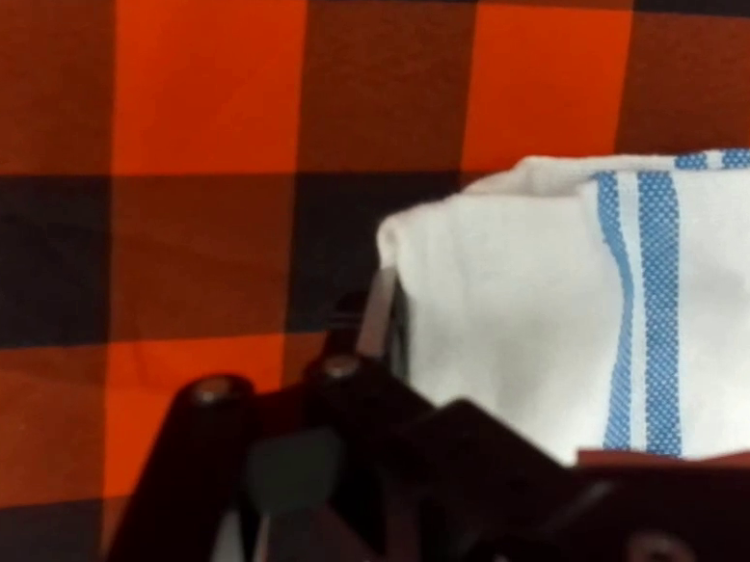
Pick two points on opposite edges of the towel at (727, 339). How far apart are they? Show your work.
True size: about 8.6 cm
Endpoints: (717, 151), (734, 451)
Apparent size = sqrt((734 - 717)^2 + (451 - 151)^2) = 300 px
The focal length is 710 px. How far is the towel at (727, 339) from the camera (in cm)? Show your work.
Distance = focal length * true size / apparent size = 710 * 8.6 / 300 = 20.4 cm
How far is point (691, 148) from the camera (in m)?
0.189
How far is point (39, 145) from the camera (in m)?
0.155
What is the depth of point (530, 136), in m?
0.178
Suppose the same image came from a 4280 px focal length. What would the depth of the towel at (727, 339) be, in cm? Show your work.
Distance = focal length * true size / apparent size = 4280 * 8.6 / 300 = 122.7 cm
